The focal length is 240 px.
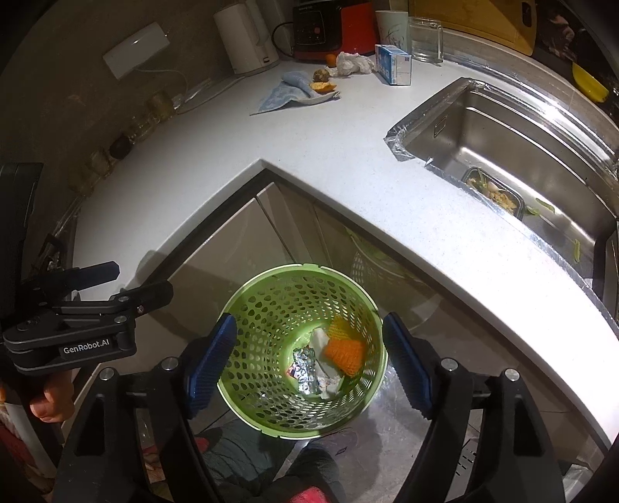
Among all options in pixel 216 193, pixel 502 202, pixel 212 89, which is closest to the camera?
pixel 216 193

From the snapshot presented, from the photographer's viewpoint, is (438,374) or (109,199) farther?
(109,199)

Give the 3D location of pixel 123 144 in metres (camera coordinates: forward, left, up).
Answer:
(0.486, 0.546, 0.324)

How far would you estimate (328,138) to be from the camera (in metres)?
0.277

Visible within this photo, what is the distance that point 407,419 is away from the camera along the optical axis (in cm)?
73.4

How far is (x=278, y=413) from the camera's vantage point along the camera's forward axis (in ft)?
1.110

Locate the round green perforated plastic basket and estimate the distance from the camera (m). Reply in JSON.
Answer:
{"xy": [271, 306], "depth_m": 0.448}

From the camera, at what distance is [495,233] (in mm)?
168

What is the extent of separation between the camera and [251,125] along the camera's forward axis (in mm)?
346

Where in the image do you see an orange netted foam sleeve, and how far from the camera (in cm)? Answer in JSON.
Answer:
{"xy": [345, 351], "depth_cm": 45.4}

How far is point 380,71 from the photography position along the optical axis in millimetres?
356

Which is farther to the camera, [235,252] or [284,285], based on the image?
[284,285]

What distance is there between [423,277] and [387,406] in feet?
2.768

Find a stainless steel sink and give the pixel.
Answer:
(522, 143)

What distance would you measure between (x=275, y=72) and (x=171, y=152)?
0.357m

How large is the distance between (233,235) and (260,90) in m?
0.354

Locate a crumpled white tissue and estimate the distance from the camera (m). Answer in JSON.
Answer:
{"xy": [350, 62], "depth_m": 0.346}

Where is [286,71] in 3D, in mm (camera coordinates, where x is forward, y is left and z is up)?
(486, 57, 478)

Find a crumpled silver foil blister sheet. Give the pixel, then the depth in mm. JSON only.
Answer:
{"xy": [306, 366], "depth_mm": 520}

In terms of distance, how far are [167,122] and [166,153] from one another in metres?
0.256

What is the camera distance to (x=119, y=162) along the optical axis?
50.7 cm

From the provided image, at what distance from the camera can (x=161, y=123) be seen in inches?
21.30
